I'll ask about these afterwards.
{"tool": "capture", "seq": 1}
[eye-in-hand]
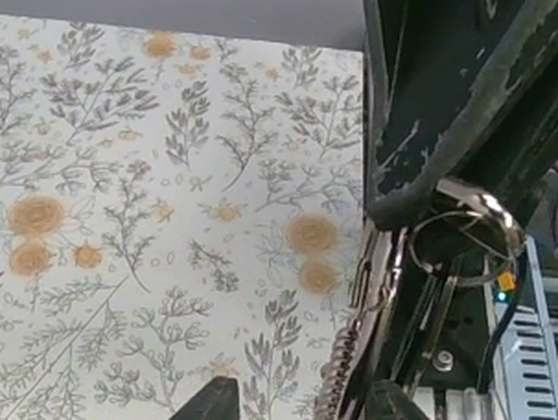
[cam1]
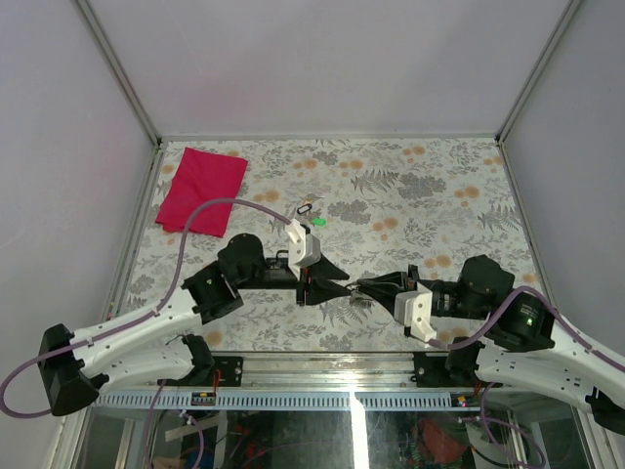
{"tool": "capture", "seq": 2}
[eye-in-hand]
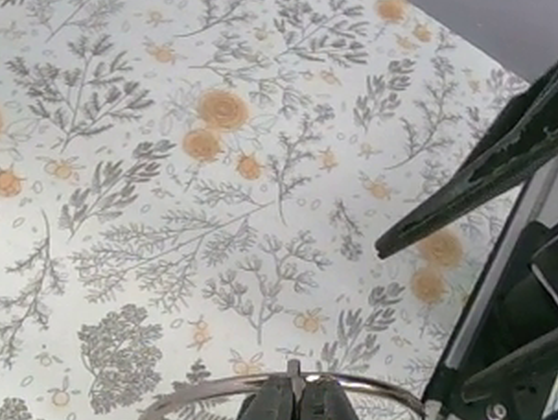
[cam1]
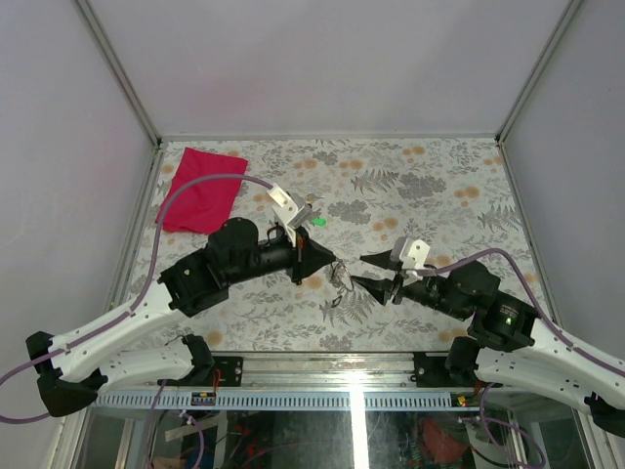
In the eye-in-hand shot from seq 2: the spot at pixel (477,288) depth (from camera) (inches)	22.0
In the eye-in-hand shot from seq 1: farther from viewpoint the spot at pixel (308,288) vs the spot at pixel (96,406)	spot at pixel (308,288)
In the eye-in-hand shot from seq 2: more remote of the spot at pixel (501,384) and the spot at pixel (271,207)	spot at pixel (271,207)
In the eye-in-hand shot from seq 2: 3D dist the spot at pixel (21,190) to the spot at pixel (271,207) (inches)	6.9
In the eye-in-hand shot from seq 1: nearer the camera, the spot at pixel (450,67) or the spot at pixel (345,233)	spot at pixel (450,67)
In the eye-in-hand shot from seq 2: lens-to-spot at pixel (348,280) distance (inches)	20.7
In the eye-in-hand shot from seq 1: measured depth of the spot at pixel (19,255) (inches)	20.1
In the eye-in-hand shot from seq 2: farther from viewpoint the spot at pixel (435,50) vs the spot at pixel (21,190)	spot at pixel (435,50)
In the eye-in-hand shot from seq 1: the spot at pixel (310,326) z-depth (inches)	19.0
